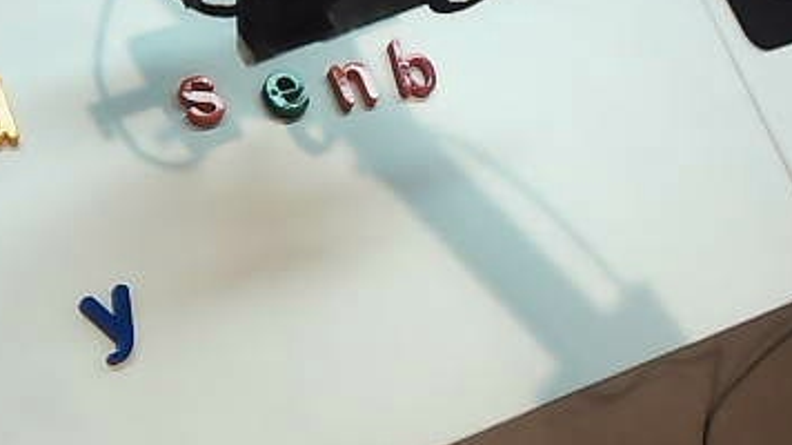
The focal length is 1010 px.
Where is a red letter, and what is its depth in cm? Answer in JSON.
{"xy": [196, 94], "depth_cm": 49.2}
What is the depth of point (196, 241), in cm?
47.3
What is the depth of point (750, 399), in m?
1.565
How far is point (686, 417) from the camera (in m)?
1.506
